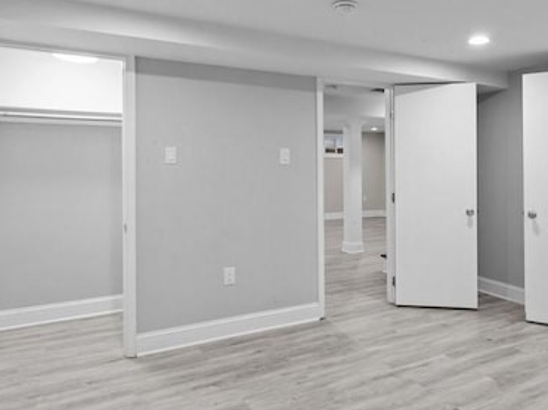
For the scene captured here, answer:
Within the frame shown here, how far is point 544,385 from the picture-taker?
104 inches

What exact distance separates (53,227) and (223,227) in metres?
1.57

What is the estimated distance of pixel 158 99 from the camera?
11.3ft

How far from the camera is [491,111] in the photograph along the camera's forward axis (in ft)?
14.9

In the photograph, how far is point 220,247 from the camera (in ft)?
12.1

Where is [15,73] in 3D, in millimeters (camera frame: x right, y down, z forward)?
(-2011, -1056, 3937)

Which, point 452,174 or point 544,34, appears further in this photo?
point 452,174

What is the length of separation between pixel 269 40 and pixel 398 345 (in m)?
2.34

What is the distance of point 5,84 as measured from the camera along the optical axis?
12.8 ft

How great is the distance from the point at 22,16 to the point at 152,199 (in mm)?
1374

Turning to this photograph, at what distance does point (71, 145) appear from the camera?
4.28m

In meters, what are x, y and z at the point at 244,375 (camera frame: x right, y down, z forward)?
(-0.16, 1.04, 3.04)

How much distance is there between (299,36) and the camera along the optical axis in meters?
3.27

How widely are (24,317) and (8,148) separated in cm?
138

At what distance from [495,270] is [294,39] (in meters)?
3.11

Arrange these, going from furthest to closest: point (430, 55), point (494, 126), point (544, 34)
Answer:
point (494, 126) → point (430, 55) → point (544, 34)

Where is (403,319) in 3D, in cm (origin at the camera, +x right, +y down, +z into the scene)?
(110, 96, 395)

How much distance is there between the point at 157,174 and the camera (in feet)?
11.4

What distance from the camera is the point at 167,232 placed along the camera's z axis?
3.53 metres

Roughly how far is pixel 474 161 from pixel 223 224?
2.23 metres

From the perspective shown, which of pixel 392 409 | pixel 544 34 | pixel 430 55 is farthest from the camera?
pixel 430 55

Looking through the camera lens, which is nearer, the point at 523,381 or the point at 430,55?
the point at 523,381

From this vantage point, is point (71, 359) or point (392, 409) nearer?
point (392, 409)
